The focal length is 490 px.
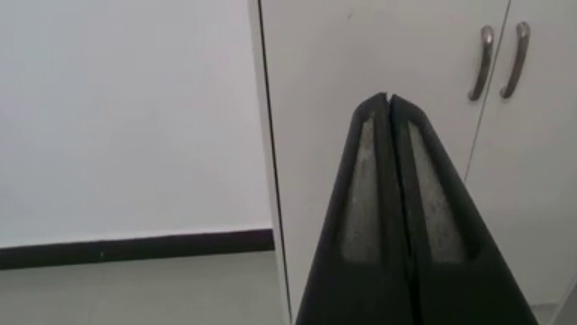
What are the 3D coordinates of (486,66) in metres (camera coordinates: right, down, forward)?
(0.194, -0.093, 0.457)

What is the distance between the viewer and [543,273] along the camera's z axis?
0.74 metres

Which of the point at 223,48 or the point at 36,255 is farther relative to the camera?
the point at 36,255

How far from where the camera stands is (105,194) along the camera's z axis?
3.131 ft

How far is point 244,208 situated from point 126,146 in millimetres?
253

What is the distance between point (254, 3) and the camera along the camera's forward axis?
1.327ft

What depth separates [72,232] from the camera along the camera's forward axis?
3.356 ft

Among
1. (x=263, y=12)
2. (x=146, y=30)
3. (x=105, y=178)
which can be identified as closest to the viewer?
(x=263, y=12)

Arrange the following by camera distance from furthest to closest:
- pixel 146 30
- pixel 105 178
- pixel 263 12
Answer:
pixel 105 178, pixel 146 30, pixel 263 12

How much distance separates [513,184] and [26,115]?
0.74 m

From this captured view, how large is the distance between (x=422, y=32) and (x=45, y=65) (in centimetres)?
58.0

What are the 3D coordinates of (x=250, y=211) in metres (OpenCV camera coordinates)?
(-0.073, 0.096, 1.001)

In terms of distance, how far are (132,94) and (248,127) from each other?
0.19 metres

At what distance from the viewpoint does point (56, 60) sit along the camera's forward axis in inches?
29.77

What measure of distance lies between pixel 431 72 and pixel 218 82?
1.332ft

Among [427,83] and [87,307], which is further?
[87,307]

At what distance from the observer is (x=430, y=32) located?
43.8cm

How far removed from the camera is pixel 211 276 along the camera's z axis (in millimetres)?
1041

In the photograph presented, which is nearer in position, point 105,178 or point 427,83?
point 427,83

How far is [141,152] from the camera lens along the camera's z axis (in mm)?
887

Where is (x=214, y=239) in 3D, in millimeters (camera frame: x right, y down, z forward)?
(-149, 158, 1045)

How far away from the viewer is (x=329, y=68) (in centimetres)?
45.7

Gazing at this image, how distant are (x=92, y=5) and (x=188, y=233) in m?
0.50
